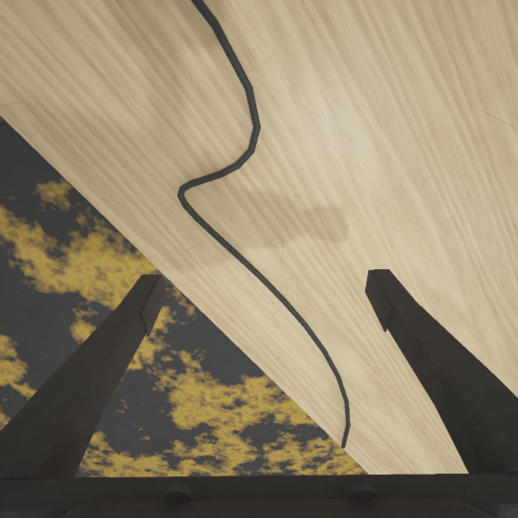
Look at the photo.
Q: Which lies nearer to the arm's fingertips, the spot at (314, 151) or the spot at (119, 47)? Return JSON.
A: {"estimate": "spot at (314, 151)"}
Q: Where does the spot at (442, 30) sit laterally compared with the fingertips, in mm? Return JSON. Positive means right.
A: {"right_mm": 72}
Q: What forward advance puts the fingertips level with the spot at (442, 30), in mm? Return JSON.
A: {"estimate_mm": 44}
